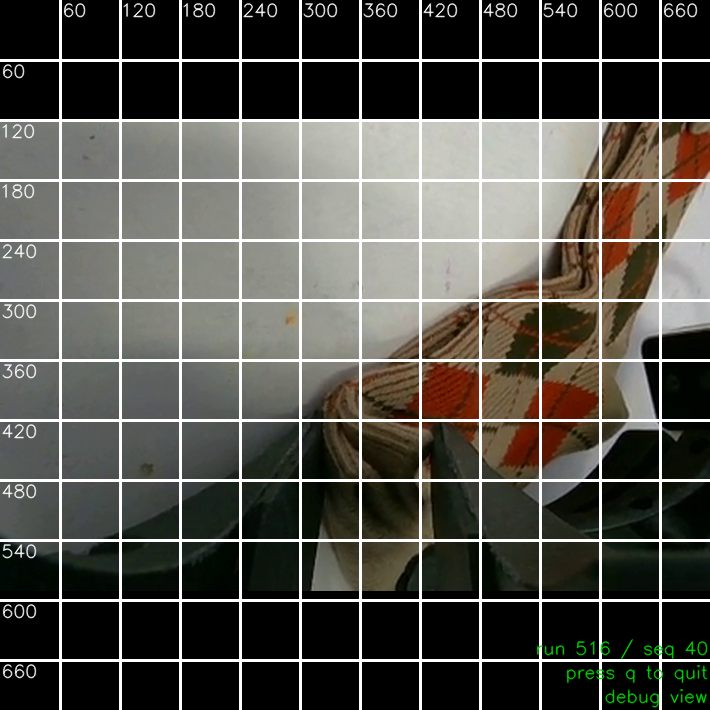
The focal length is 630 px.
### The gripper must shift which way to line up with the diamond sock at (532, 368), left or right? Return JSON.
{"estimate": "right"}

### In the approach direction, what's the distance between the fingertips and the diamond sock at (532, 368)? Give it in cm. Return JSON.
{"estimate_cm": 4.9}

